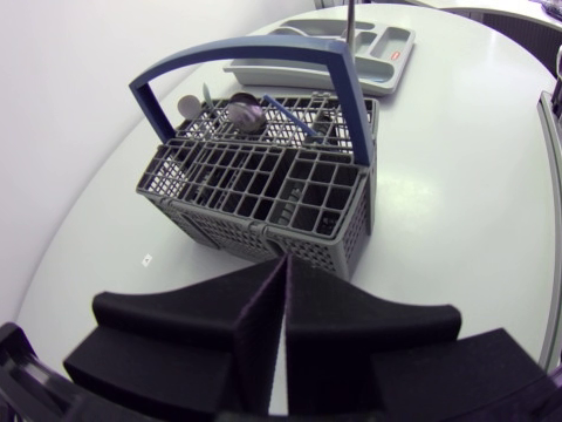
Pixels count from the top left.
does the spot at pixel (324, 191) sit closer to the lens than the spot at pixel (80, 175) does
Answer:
yes
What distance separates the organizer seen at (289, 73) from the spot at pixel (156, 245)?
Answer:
around 36.5 cm
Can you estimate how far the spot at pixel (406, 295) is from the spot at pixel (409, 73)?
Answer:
around 40.9 cm
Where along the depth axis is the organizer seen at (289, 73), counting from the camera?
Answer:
around 43.0 cm
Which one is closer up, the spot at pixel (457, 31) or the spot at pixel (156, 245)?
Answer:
the spot at pixel (156, 245)
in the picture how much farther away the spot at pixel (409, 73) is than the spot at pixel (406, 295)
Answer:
around 18.0 cm
